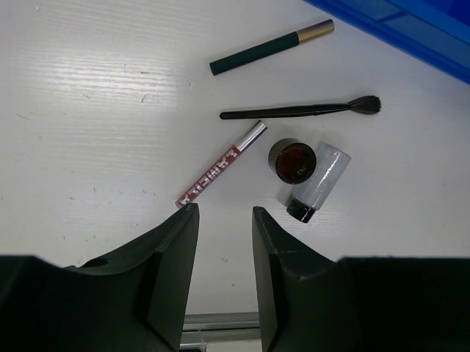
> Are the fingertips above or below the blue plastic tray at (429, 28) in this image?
below
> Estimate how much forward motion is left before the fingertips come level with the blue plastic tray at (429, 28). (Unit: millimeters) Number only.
177
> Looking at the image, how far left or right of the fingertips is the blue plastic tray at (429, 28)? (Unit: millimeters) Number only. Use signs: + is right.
173
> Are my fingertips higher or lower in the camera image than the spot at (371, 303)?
higher
